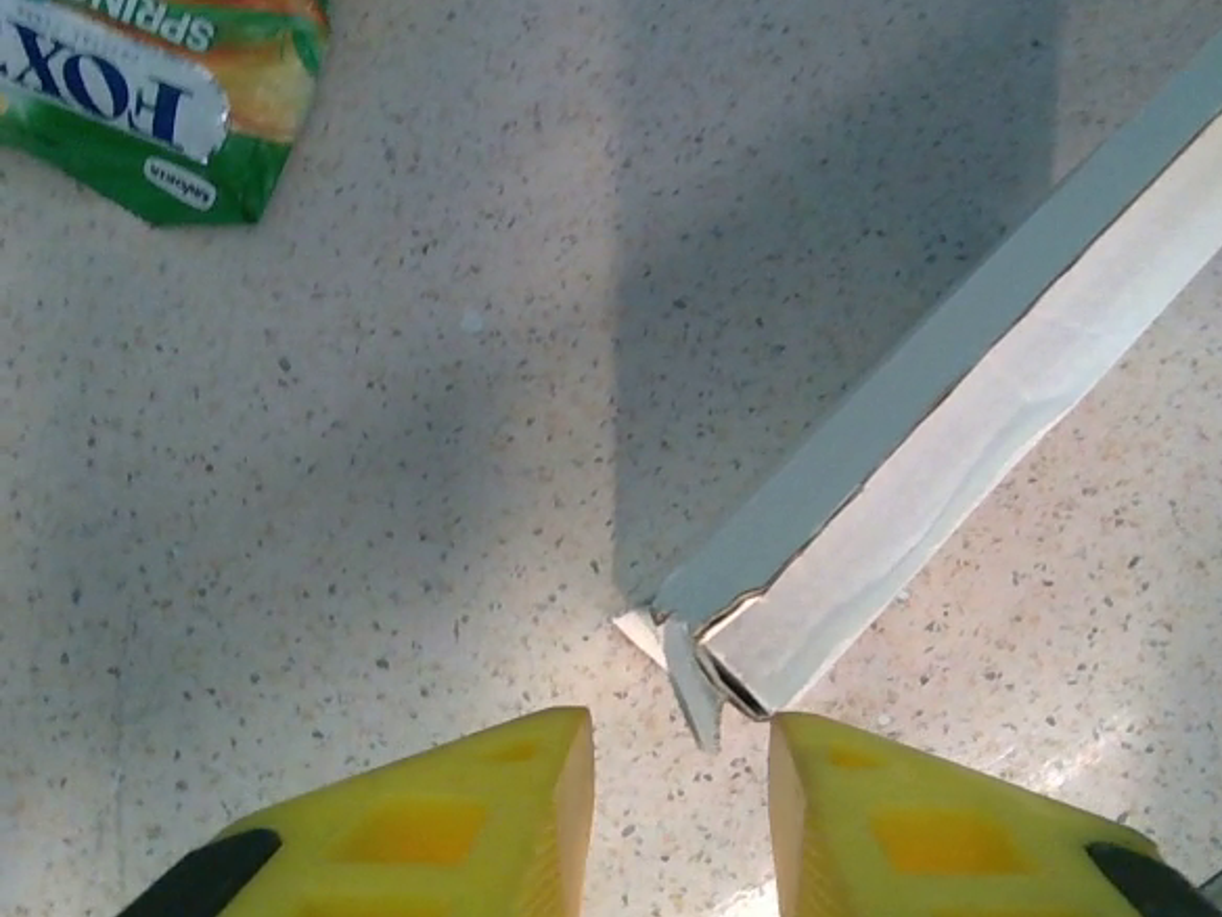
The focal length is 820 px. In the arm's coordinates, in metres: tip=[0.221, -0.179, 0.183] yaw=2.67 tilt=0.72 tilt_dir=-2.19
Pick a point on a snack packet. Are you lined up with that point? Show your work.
Snack packet: at (155, 70)
Spot straight below the gripper: (613, 692)
Offset right in the picture ≈ -0.155 m
Offset up in the picture ≈ 0.195 m
Picture right, in the arm's axes = (cos(yaw), sin(yaw)) = (cos(2.67), sin(2.67)) = (-0.891, 0.454)
Picture up, in the arm's axes = (-sin(yaw), cos(yaw)) = (-0.454, -0.891)
Move = offset right × picture right + offset up × picture up = -0.155 × (-0.891, 0.454) + 0.195 × (-0.454, -0.891) = (0.050, -0.244) m
Goal = tip + move = (0.221, -0.179) + (0.050, -0.244) = (0.271, -0.423) m
Distance to move = √(0.050² + (-0.244)²) = 0.249 m
Lined up (within 0.02 m)? 0.249 ≥ 0.02, so no
